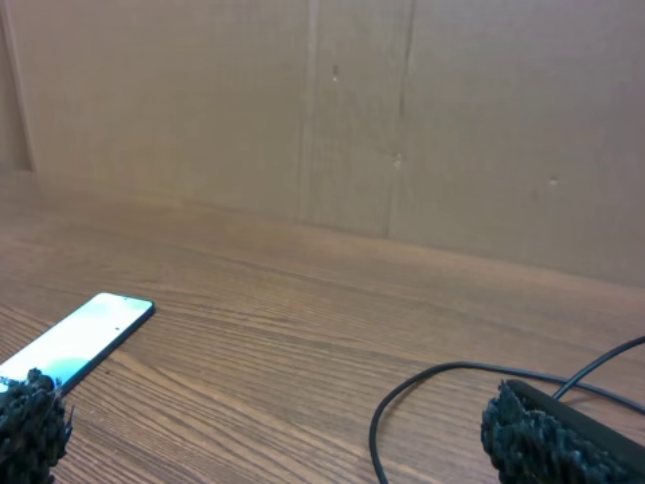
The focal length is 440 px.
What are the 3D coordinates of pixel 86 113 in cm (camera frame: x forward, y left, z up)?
(80.4, 45.7, 24.9)

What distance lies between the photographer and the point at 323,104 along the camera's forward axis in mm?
623

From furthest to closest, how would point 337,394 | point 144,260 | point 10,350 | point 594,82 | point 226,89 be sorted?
1. point 226,89
2. point 144,260
3. point 594,82
4. point 10,350
5. point 337,394

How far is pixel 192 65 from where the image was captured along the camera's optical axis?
68.1cm

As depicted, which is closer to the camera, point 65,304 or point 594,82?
point 65,304

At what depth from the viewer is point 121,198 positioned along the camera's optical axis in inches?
30.97

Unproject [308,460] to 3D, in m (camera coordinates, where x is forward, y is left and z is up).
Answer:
(0.303, 0.010, -0.152)

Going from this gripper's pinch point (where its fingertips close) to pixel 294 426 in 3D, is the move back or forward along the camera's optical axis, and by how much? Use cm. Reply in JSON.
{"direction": "forward", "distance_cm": 23.5}

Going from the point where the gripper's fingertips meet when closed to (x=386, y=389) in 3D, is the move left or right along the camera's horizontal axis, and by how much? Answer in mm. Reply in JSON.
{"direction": "right", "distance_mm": 61}

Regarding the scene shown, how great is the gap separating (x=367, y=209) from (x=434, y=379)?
316mm

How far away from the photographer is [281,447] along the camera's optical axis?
311 mm

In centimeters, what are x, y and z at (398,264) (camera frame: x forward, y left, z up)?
(58.2, -9.8, -2.9)

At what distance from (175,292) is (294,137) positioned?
0.980 ft

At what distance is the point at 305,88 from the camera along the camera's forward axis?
0.62m

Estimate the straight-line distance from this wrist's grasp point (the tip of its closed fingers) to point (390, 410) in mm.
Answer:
281

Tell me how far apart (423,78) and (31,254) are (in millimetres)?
576

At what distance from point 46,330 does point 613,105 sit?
0.65 m

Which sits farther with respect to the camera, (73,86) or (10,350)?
(73,86)

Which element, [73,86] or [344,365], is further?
[73,86]

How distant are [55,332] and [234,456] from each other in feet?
0.77

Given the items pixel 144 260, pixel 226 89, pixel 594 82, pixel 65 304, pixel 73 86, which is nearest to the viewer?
pixel 65 304

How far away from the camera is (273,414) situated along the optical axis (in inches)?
13.30

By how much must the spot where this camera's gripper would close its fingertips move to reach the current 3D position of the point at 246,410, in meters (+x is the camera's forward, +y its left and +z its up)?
(0.246, 0.052, -0.099)

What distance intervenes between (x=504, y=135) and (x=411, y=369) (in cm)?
32.3

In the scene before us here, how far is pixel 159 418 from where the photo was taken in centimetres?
32.7

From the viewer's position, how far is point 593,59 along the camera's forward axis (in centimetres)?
49.5

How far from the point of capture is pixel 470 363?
1.331 feet
